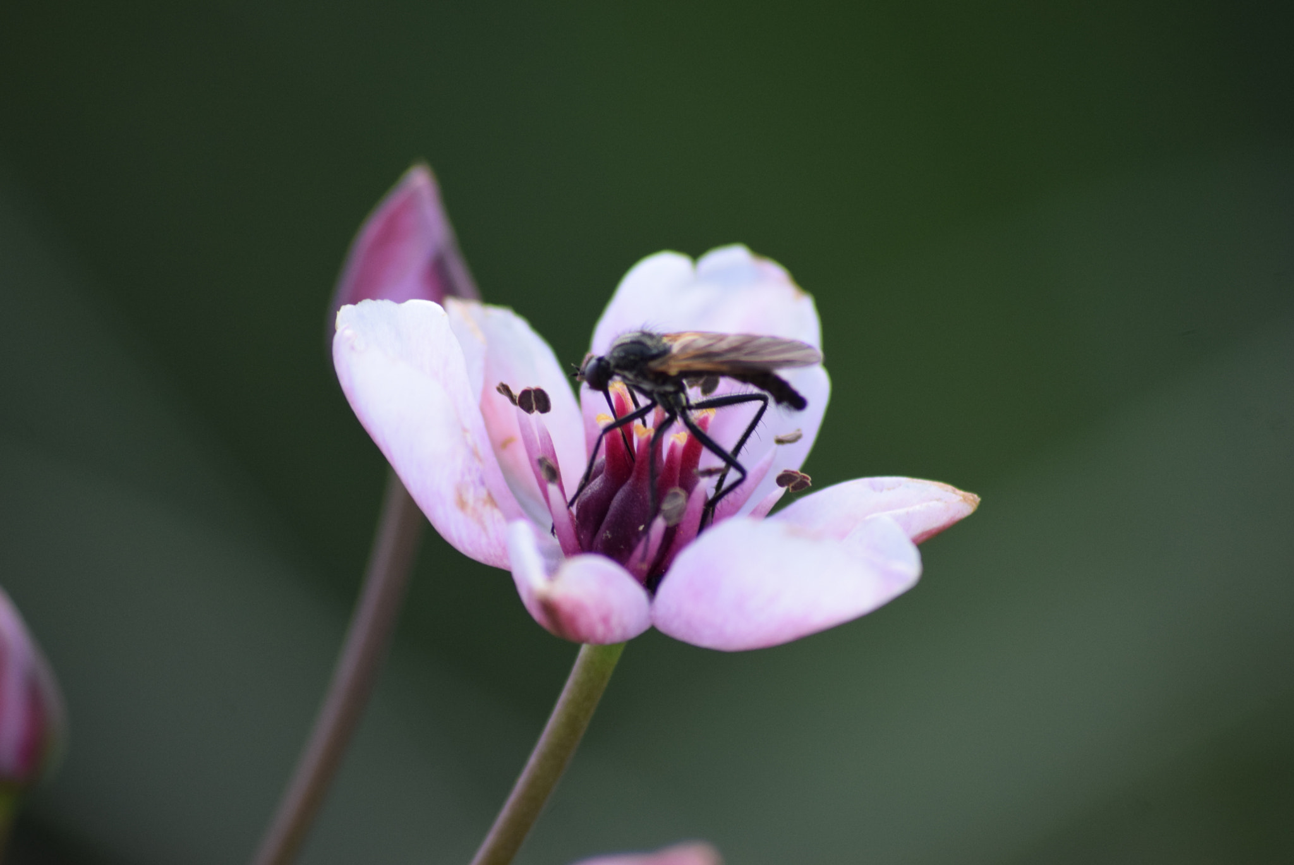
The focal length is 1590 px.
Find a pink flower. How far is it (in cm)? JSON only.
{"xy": [612, 546], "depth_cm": 6.7}
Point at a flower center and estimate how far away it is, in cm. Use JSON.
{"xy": [629, 486], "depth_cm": 6.8}
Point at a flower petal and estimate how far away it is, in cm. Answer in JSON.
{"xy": [426, 420], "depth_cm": 5.9}
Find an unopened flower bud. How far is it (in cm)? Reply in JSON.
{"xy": [405, 250], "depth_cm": 7.0}
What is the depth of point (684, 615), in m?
0.057
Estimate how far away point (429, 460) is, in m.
0.059
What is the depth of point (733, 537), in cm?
5.5
